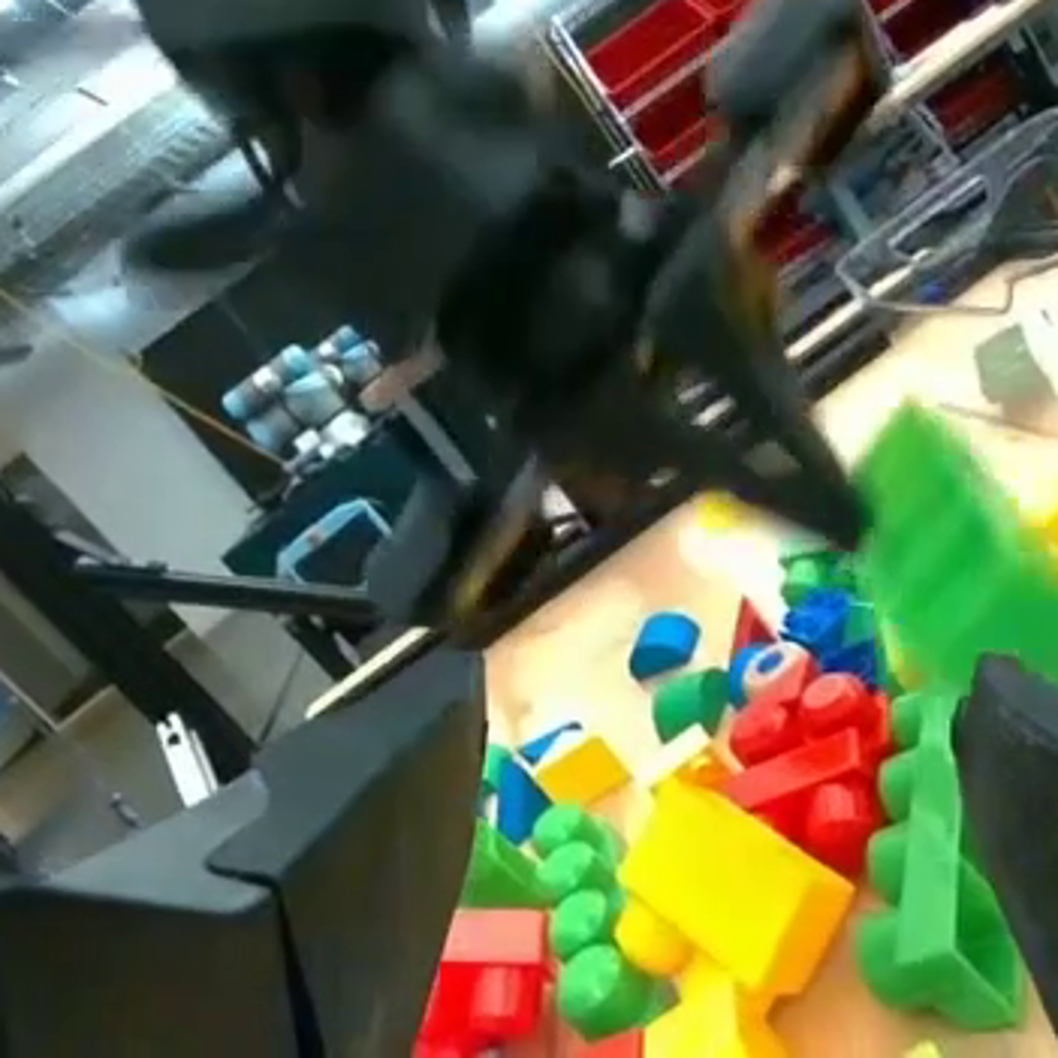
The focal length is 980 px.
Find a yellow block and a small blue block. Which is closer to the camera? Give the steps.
Yellow block: at (724, 878), depth ~ 29.1 cm
Small blue block: at (670, 634), depth ~ 55.1 cm
Comparison: 29.1 < 55.1
Closer to the camera: yellow block
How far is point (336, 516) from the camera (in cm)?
279.4
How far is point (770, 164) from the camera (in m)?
0.23
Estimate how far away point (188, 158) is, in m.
4.03
